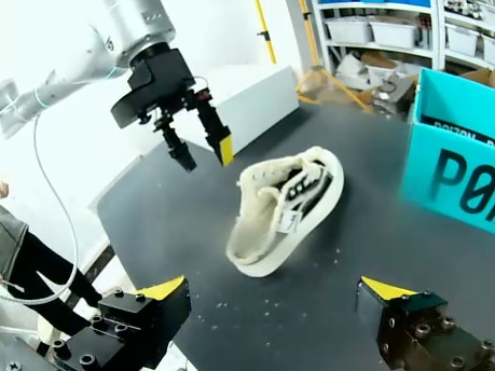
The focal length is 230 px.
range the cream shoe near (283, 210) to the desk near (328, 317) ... 16 centimeters
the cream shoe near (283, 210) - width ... 13 centimeters
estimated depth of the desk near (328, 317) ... 27 centimeters
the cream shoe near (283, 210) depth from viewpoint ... 32 centimeters
